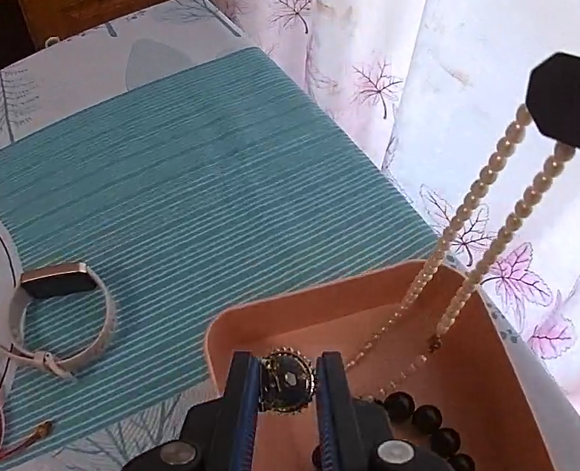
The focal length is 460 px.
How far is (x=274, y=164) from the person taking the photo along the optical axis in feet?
0.977

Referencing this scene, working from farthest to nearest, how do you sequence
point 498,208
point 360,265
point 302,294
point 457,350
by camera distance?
point 498,208, point 360,265, point 457,350, point 302,294

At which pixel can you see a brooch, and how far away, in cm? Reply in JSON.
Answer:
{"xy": [288, 380], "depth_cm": 12.4}

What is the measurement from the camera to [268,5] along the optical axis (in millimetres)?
587

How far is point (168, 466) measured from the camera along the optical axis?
0.228ft

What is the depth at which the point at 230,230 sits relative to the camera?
0.269 metres

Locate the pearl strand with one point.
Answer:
(489, 175)

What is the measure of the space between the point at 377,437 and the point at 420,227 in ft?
0.688

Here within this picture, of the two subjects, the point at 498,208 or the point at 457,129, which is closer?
the point at 457,129

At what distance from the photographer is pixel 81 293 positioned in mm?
242

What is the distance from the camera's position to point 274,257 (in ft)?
0.855

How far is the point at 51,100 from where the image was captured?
32.8 centimetres

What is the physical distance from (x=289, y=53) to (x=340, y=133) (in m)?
0.396

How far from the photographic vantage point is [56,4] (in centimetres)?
70.6

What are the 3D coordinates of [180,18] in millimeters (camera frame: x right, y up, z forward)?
(-104, 208, 392)

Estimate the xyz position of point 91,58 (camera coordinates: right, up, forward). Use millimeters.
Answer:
(-177, 159, 358)

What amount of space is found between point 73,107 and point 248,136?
5.83 inches

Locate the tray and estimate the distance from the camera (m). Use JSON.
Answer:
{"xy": [492, 368], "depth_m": 0.196}

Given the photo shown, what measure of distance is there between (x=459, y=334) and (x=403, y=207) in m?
0.095

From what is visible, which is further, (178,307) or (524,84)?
(524,84)
